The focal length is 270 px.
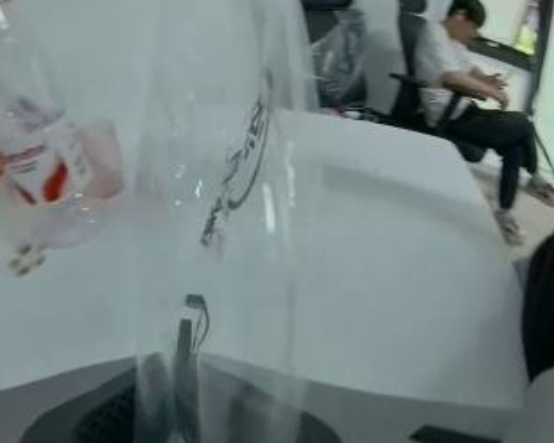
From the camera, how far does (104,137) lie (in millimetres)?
308

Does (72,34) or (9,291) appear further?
(72,34)

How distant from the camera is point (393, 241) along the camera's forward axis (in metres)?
0.31

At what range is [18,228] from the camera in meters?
0.20

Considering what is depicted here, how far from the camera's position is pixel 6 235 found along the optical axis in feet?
0.60

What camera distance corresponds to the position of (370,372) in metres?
0.20

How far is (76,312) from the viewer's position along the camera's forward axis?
200 mm

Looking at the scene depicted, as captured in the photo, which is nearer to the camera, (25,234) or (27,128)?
(27,128)

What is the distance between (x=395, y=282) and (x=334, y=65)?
1555 millimetres

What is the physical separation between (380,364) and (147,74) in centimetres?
54.3

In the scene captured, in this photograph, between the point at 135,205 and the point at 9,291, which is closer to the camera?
the point at 9,291

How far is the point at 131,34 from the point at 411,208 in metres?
0.50

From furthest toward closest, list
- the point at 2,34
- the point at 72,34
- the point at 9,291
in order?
the point at 72,34 → the point at 9,291 → the point at 2,34

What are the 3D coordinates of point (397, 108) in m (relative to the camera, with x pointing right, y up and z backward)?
(0.671, 0.587, -1.462)

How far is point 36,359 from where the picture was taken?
15.6cm

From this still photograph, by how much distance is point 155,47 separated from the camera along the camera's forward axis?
16.87 inches

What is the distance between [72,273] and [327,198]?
0.32 meters

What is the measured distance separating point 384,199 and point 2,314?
1.568 feet

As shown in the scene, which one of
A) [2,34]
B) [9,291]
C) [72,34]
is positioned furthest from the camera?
[72,34]

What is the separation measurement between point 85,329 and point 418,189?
0.45 meters

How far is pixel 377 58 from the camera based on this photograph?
180.5 centimetres

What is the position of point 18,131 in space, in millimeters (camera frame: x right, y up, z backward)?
(-229, 89, -165)

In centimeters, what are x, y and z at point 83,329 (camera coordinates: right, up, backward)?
(-16.8, -10.2, -19.0)
